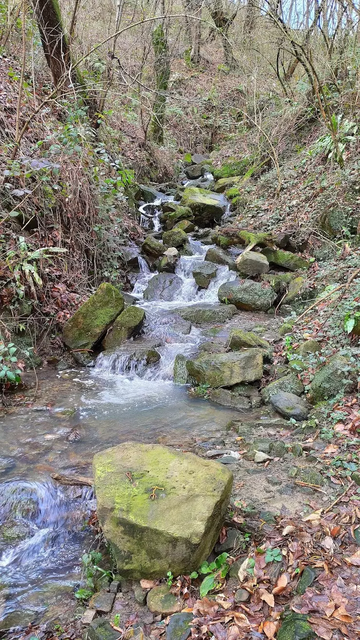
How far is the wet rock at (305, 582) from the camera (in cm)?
222.5
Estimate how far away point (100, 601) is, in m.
2.635
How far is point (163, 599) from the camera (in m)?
2.475
